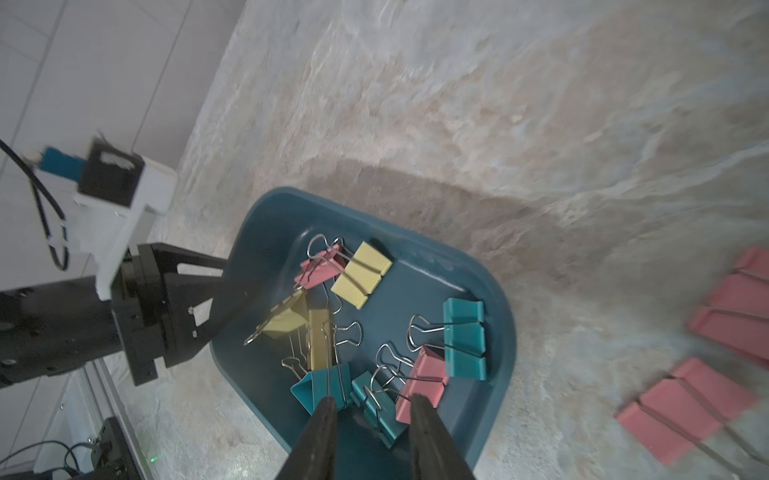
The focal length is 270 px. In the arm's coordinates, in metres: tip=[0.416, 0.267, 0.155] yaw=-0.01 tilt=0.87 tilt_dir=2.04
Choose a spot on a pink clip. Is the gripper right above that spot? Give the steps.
Pink clip: at (428, 365)
Where the gripper would land: (447, 374)
Gap right in the picture ≈ -0.016 m
Gap up in the picture ≈ 0.004 m
Picture right, in the arm's axes = (cos(yaw), sin(yaw)) = (cos(-0.01), sin(-0.01)) = (1.000, -0.010)
Picture up, in the arm's axes = (-sin(yaw), cos(yaw)) = (0.010, 1.000)
Move = gap right × picture right + gap up × picture up = -0.016 × (1.000, -0.010) + 0.004 × (0.010, 1.000) = (-0.016, 0.004) m
New position = tip + move = (0.416, 0.267) + (-0.016, 0.004) = (0.400, 0.271) m
Length of the move = √((-0.016)² + 0.004²) = 0.016 m
Lined up (within 0.02 m)? 0.016 < 0.02, so yes
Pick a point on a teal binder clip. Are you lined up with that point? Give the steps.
Teal binder clip: at (463, 345)
Where the gripper would land: (447, 374)
Gap right in the picture ≈ 0.010 m
Gap up in the picture ≈ 0.018 m
Picture right, in the arm's axes = (cos(yaw), sin(yaw)) = (cos(-0.01), sin(-0.01)) = (1.000, -0.010)
Picture up, in the arm's axes = (-sin(yaw), cos(yaw)) = (0.010, 1.000)
Move = gap right × picture right + gap up × picture up = 0.010 × (1.000, -0.010) + 0.018 × (0.010, 1.000) = (0.010, 0.018) m
New position = tip + move = (0.416, 0.267) + (0.010, 0.018) = (0.426, 0.285) m
Length of the move = √(0.010² + 0.018²) = 0.021 m
Lined up (within 0.02 m)? 0.021 ≥ 0.02, so no
